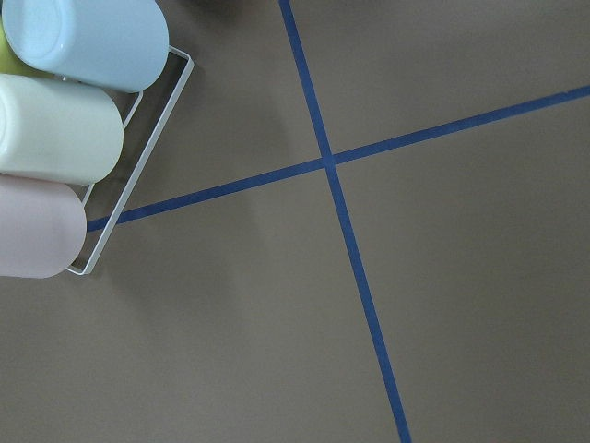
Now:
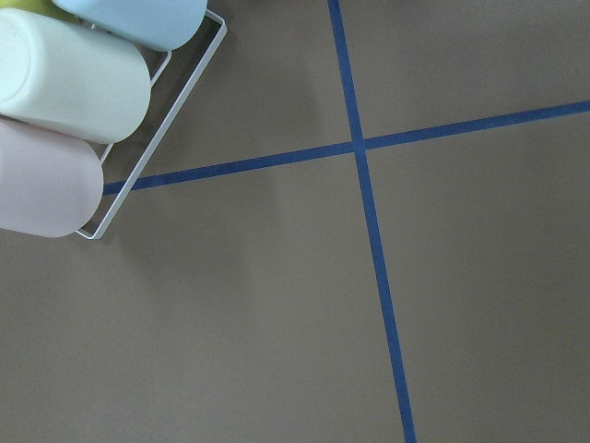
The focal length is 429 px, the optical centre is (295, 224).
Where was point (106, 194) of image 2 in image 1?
[92, 230]
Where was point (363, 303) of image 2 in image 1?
[347, 310]
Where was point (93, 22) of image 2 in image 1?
[64, 75]
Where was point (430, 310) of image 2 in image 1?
[412, 311]
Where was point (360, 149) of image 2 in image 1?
[330, 164]
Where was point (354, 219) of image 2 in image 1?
[331, 231]
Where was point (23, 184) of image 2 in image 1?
[9, 232]
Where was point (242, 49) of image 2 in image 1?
[210, 81]
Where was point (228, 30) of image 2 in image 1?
[195, 65]
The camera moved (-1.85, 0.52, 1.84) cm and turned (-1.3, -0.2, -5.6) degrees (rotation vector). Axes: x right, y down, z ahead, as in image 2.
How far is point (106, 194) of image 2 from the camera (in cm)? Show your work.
Match in image 1: (92, 230)
Lens distortion: small
Without the rotation = (92, 230) rotated by (1.3, 0.2, 5.6) degrees = (95, 201)
Disparity in x = 95 − 106 = -11 px
Pixels from centre = 95 − 295 = -200 px
Depth = (focal length × move right − pixels from centre × move ahead) / disparity = (429 × (-1.85) − (-200) × 1.84) / (-11) = (-793.65 − (-368)) / (-11) = -425.65 / (-11) = 38.7 cm
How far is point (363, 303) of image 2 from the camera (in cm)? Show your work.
Match in image 1: (347, 310)
Lens distortion: small
Without the rotation = (347, 310) rotated by (1.3, 0.2, 5.6) degrees = (340, 305)
Disparity in x = 340 − 363 = -23 px
Pixels from centre = 340 − 295 = 45 px
Depth = (focal length × move right − pixels from centre × move ahead) / disparity = (429 × (-1.85) − 45 × 1.84) / (-23) = (-793.65 − 82.8) / (-23) = -876.45 / (-23) = 38.1 cm
